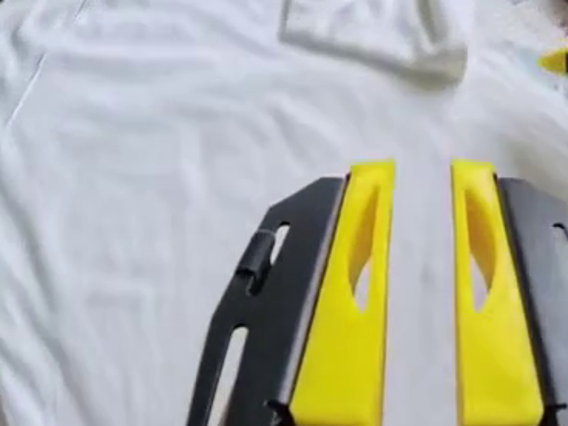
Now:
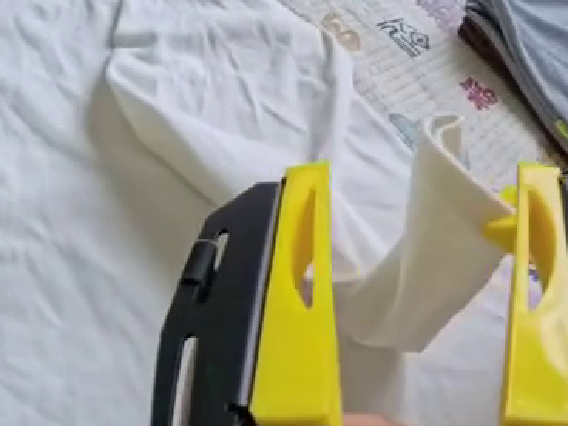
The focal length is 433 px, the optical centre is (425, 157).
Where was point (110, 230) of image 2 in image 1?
[311, 93]
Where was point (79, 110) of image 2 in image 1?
[268, 27]
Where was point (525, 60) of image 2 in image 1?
out of view
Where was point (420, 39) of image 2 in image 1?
out of view
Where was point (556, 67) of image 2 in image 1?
out of view
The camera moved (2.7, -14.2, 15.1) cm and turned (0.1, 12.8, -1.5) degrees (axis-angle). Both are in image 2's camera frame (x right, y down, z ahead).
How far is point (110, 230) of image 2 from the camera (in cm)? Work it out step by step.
In image 1: (311, 93)
Lens distortion: too large to triangulate
Depth by eye ≈ 31.0 cm
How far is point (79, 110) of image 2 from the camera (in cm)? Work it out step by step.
In image 1: (268, 27)
Lens distortion: too large to triangulate
Depth by eye ≈ 37.3 cm
